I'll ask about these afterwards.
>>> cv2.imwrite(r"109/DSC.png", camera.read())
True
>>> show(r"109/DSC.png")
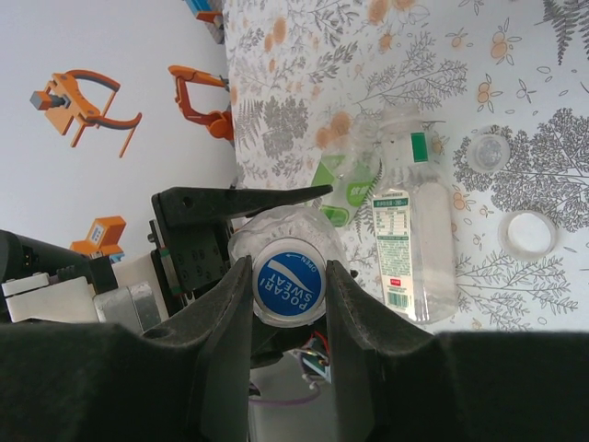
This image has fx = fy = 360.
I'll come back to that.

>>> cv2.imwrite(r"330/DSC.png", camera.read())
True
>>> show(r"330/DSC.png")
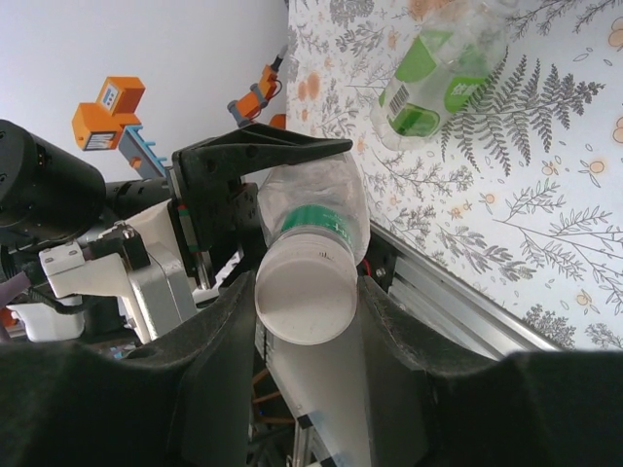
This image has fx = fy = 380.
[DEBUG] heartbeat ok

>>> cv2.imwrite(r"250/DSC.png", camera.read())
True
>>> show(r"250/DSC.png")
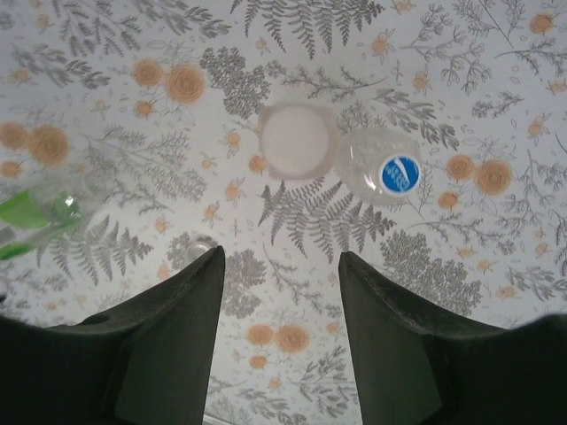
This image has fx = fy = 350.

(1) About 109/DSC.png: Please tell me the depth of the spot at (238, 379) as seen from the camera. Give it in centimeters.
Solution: 8
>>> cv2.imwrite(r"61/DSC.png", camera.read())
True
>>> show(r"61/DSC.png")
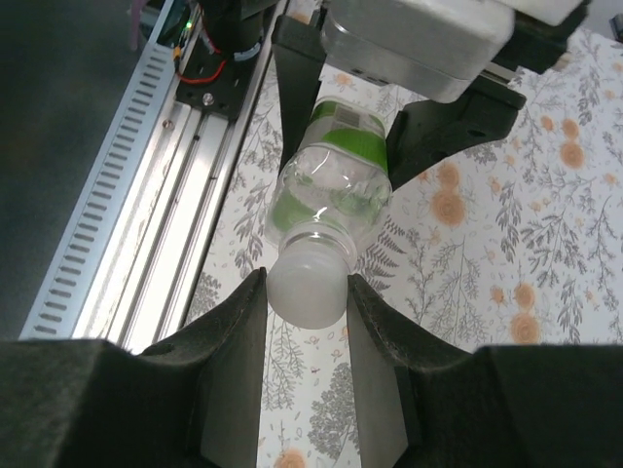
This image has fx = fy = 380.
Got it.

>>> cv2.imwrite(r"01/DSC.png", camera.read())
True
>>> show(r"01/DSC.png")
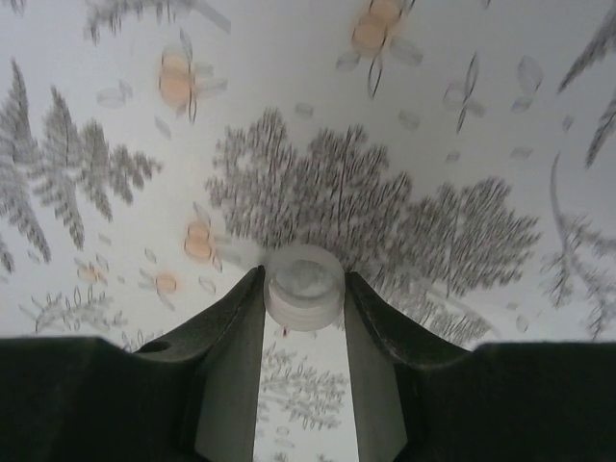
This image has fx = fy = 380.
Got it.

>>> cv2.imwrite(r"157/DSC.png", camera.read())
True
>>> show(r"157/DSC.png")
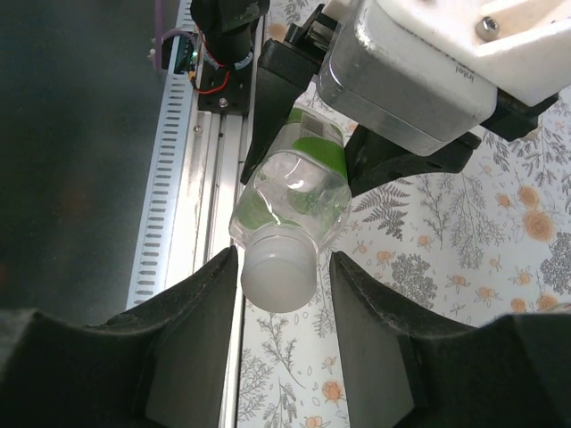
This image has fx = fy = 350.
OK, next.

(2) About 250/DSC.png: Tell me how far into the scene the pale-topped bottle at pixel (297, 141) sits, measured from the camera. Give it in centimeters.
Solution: 39
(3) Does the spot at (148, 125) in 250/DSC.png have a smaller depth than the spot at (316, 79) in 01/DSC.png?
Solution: Nope.
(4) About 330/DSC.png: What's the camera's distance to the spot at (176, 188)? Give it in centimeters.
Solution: 22
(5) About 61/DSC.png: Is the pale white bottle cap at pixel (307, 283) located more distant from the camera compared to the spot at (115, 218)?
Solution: Nope.
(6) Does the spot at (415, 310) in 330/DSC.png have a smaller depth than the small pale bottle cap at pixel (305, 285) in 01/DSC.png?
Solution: Nope.
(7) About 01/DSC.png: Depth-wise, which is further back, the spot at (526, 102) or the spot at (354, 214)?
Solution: spot at (354, 214)
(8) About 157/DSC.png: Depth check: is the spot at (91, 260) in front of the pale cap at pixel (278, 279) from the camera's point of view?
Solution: Nope.
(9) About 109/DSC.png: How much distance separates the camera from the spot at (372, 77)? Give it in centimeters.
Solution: 42
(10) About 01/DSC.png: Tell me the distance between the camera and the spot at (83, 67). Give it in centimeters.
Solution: 12
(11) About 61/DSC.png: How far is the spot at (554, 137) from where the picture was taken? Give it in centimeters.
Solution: 53
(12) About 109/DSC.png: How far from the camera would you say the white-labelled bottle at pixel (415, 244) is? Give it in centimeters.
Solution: 33
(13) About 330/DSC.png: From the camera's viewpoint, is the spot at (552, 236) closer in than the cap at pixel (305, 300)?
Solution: Nope.
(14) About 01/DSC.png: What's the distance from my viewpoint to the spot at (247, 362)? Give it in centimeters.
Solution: 10
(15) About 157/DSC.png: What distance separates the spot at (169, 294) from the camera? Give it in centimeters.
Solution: 9
